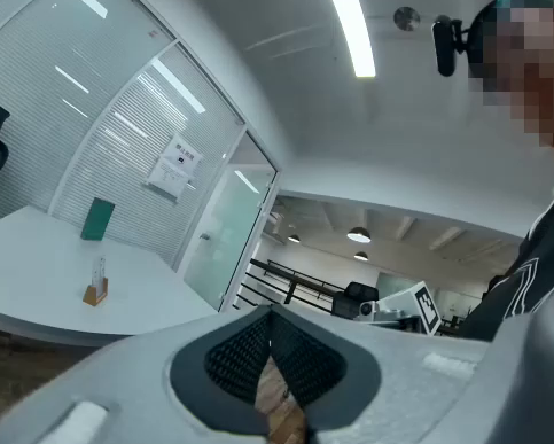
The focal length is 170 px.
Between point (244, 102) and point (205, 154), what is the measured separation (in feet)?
2.774

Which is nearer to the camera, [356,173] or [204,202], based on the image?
[204,202]

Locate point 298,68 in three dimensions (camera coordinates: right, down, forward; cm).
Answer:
(31.6, -216.3, 195.1)

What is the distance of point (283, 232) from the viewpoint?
244.36 inches

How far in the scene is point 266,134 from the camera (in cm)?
221.9

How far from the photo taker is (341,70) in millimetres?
1815

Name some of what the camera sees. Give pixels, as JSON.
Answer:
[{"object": "holder", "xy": [91, 291]}]

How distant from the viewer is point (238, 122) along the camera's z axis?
179.7 cm

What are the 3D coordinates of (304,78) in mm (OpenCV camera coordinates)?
(409, -2087, 2079)

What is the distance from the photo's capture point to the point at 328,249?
20.990 feet

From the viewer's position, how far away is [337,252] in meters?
6.272

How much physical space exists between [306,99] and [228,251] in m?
2.565

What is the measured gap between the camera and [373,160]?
2.227m

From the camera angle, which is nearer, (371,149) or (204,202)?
(204,202)

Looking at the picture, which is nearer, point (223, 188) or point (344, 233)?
point (223, 188)

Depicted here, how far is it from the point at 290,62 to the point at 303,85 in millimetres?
388

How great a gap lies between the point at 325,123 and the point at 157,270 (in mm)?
3055

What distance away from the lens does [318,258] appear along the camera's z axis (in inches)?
257.60
